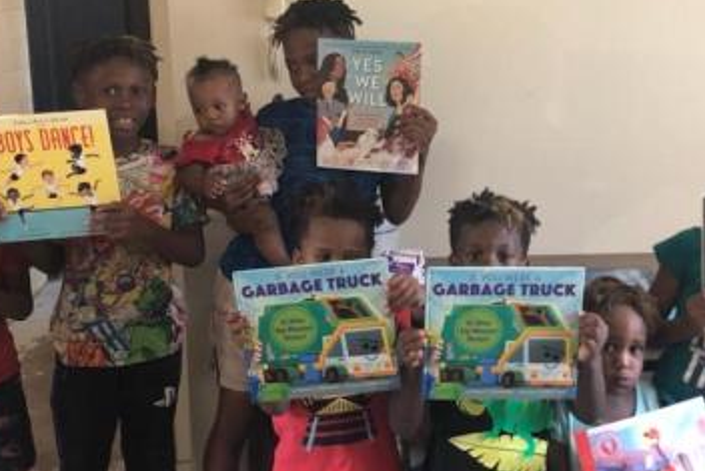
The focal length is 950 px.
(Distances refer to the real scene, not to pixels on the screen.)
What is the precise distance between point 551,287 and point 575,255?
3.99ft

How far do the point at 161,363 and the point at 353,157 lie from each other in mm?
654

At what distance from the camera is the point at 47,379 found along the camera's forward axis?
3785 millimetres

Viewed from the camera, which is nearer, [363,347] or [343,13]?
[363,347]

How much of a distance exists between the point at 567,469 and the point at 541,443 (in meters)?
0.08

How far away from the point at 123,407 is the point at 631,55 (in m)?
1.68

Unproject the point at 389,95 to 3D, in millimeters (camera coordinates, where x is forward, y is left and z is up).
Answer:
(2170, -85, 321)

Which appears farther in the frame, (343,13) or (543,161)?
(543,161)

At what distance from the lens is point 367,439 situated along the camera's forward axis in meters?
1.94

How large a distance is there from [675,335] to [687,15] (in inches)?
45.8

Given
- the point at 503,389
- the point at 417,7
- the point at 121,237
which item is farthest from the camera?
the point at 417,7

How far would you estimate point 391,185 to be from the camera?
234 centimetres

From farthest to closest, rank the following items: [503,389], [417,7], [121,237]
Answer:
[417,7] → [121,237] → [503,389]

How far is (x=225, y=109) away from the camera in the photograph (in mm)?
2182

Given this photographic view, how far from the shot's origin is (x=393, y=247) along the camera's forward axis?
2.80 meters

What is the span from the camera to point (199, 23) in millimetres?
2676

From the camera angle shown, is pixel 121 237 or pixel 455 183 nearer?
pixel 121 237

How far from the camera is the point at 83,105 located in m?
2.17

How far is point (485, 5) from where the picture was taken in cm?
267

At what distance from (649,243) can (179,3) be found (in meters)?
1.55

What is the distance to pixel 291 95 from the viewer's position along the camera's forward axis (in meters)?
2.70

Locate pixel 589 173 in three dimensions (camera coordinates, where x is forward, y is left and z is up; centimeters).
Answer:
(280, -70, 18)

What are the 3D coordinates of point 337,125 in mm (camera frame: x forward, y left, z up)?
(2185, 34, 253)
